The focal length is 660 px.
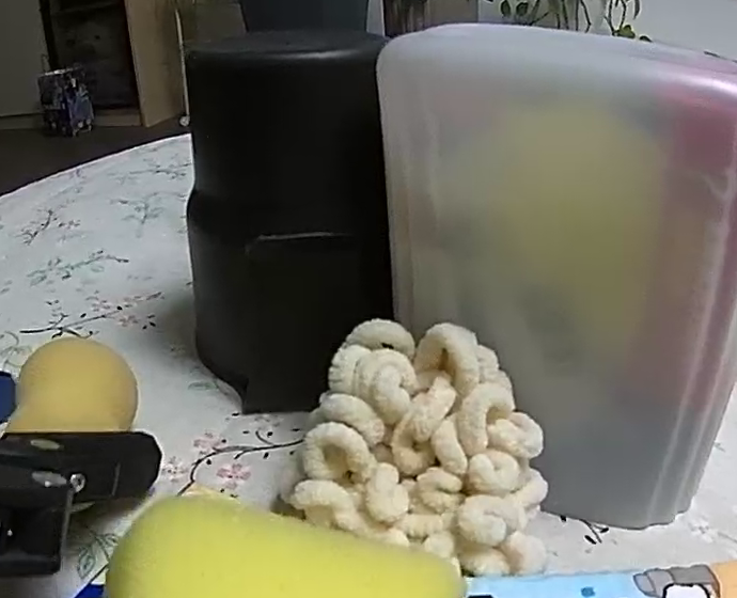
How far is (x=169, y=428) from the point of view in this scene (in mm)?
206

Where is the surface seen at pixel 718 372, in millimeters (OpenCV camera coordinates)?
(91, 14, 152)

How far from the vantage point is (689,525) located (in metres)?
0.172

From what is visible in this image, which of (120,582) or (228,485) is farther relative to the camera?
(228,485)

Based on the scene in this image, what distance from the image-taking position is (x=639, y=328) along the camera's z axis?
14.9 centimetres

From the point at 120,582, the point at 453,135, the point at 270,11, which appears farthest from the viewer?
the point at 270,11

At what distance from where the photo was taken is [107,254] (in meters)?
0.323

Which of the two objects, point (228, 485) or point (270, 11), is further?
point (270, 11)

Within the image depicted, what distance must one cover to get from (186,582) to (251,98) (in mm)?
138

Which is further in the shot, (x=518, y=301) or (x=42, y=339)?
(x=42, y=339)

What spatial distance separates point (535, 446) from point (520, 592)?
1.49 inches

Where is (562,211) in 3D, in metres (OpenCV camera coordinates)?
(0.045, -0.021, 0.147)

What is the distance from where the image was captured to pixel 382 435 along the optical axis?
15.4 cm

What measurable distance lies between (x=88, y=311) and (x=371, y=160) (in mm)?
152

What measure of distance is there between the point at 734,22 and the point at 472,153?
2114 millimetres

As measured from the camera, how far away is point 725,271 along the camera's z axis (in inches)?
5.44

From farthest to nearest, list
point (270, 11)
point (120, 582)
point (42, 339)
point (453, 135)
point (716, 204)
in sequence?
1. point (270, 11)
2. point (42, 339)
3. point (453, 135)
4. point (716, 204)
5. point (120, 582)

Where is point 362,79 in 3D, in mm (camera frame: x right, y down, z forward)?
(0, -65, 187)

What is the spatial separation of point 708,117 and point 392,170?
0.080 meters

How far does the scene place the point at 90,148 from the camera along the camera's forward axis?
221.2 cm

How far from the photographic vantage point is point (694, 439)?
0.161 meters

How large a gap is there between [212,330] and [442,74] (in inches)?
4.90

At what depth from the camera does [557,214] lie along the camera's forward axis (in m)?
0.147
